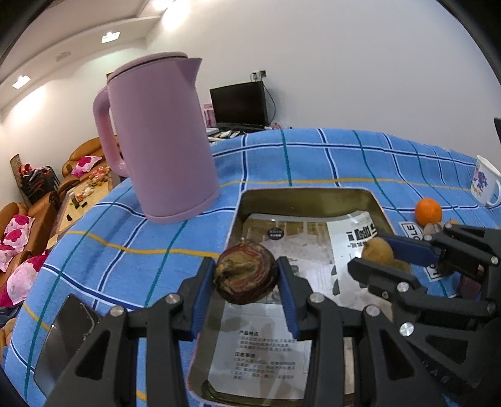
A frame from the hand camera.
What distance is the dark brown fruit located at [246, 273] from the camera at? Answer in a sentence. From the look of it, the dark brown fruit located at [246, 273] is 10.0 cm from the camera.
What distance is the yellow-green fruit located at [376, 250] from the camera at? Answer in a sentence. From the look of it, the yellow-green fruit located at [376, 250] is 10.6 cm from the camera.
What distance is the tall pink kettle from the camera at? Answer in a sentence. From the look of it, the tall pink kettle is 17.1 cm from the camera.
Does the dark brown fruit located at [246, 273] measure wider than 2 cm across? Yes
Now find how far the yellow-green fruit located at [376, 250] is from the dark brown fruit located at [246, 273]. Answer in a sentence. Measured in 3D, the distance from the dark brown fruit located at [246, 273] to the yellow-green fruit located at [376, 250] is 8.9 cm.
